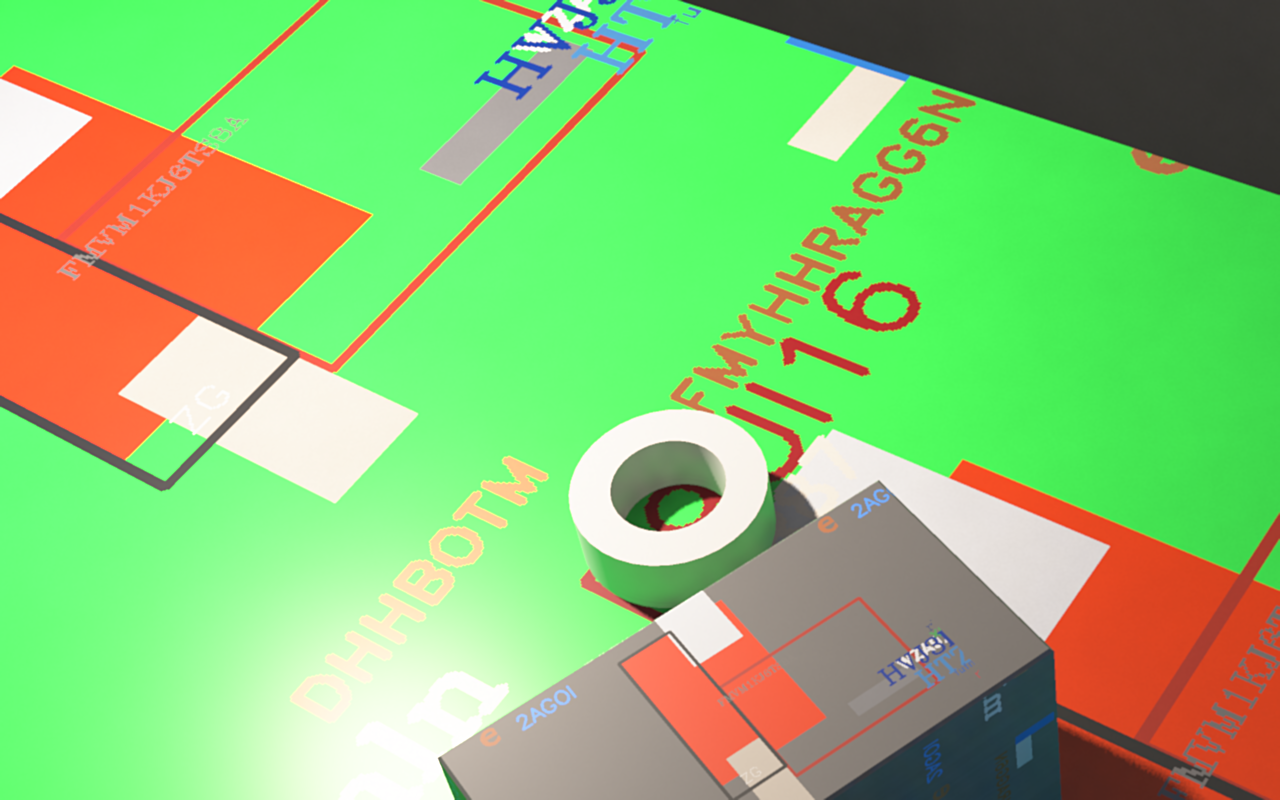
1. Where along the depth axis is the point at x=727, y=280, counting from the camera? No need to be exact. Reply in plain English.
69 centimeters, roughly.
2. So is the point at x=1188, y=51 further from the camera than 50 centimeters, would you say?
yes
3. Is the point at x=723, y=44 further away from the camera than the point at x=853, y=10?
no
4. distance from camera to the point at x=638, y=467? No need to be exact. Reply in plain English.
63 centimeters.
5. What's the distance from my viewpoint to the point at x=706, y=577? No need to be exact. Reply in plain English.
60 centimeters from the camera.
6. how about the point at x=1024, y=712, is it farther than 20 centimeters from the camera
yes
